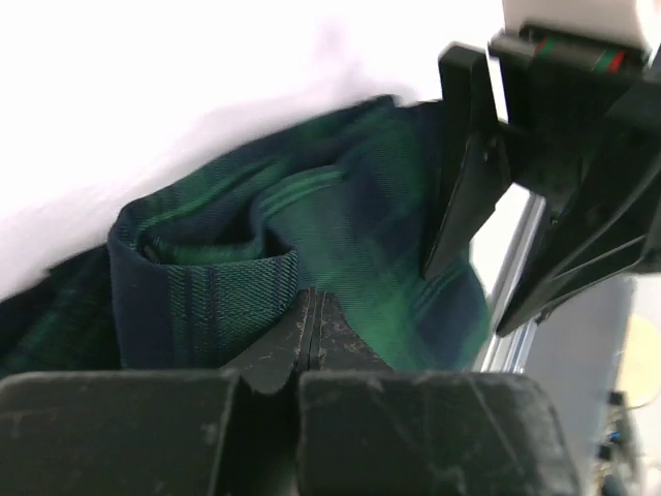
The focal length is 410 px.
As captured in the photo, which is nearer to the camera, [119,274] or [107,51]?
[119,274]

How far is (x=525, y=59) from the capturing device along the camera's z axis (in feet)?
0.529

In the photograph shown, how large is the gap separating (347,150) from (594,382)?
0.724 m

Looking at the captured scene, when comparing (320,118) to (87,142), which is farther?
(320,118)

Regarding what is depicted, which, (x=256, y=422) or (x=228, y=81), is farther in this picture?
(x=228, y=81)

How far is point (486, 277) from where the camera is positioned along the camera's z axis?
397 mm

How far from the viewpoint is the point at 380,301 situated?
0.203 meters

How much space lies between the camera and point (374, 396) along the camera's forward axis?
0.033 meters

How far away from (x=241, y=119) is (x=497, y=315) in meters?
0.326

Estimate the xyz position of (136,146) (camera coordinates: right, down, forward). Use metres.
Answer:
(-0.081, -0.044, 0.165)

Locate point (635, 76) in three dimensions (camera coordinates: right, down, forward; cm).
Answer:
(9.9, -5.8, 13.1)

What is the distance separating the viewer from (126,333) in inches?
4.85

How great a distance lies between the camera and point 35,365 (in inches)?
5.29

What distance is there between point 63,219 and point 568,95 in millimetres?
199

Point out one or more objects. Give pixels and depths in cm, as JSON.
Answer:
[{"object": "tartan", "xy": [341, 238], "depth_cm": 18.6}]

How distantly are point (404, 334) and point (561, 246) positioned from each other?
87 mm

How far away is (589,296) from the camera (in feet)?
2.157

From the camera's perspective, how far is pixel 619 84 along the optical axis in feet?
0.449
